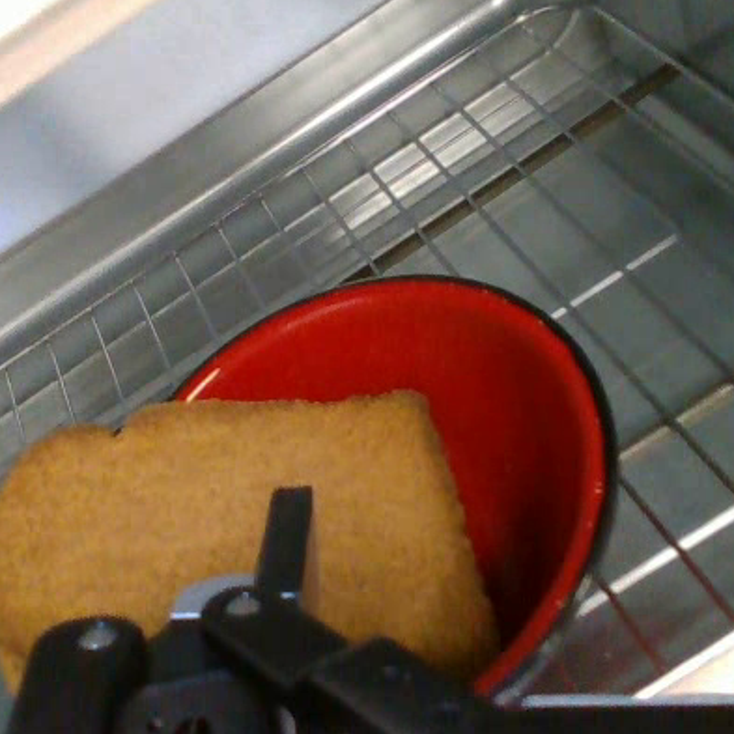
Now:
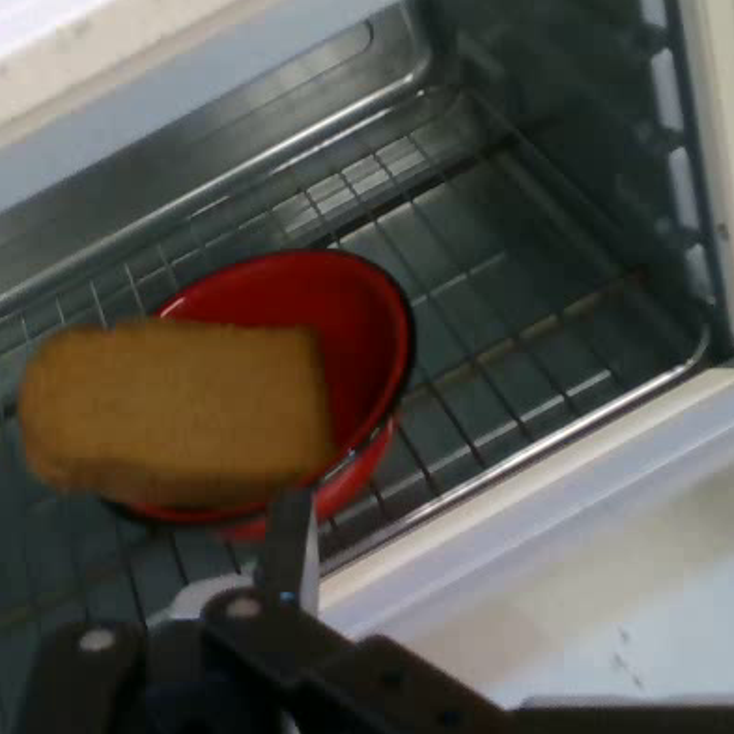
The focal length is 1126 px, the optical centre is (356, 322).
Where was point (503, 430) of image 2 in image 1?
[725, 519]
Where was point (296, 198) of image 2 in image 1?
[359, 182]
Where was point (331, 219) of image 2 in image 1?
[411, 206]
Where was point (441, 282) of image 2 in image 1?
[587, 288]
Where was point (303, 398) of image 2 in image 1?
[426, 514]
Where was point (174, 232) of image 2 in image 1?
[198, 242]
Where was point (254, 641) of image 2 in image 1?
on the gripper
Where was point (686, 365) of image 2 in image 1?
out of view
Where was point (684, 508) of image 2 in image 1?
out of view
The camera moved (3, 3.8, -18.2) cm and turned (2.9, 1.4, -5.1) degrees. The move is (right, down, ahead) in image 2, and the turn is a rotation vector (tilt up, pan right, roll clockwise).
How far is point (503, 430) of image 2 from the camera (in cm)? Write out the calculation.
Match in image 1: (725, 519)
Lens distortion: small
Corrected for the turn = (725, 519) rotated by (-2.9, -1.4, 5.1) degrees = (677, 608)
Shift in y = 608 - 430 = 178 px
Pixels from centre = 608 - 322 = 286 px
Depth = (focal length * move down - pixels from centre * move ahead) / shift = (1126 * 3.8 - 286 * (-18.2)) / 178 = (4278.8 - (-5205.2)) / 178 = 9484 / 178 = 53.3 cm
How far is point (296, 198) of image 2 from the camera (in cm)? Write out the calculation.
Match in image 1: (359, 182)
Lens distortion: small
Corrected for the turn = (359, 182) rotated by (-2.9, -1.4, 5.1) degrees = (341, 239)
Shift in x = 341 - 296 = 45 px
Pixels from centre = 341 - 356 = -15 px
Depth = (focal length * move right - pixels from centre * move ahead) / shift = (1126 * 3 - (-15) * (-18.2)) / 45 = (3378 - 273) / 45 = 3105 / 45 = 69.0 cm
